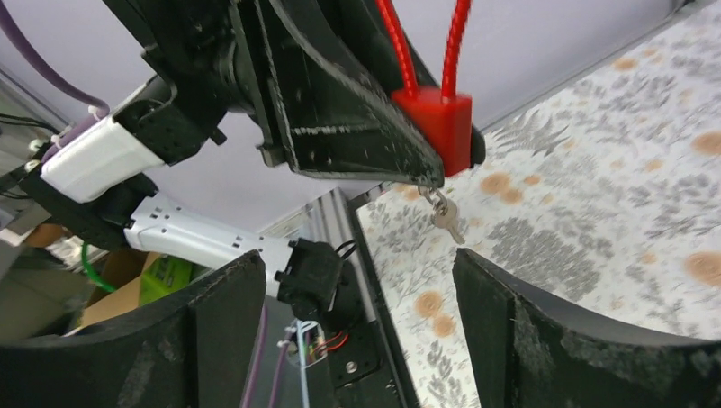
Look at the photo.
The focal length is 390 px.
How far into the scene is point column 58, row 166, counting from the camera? ~15.0 inches
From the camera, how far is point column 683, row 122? ~20.3 inches
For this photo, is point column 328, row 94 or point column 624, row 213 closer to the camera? point column 328, row 94
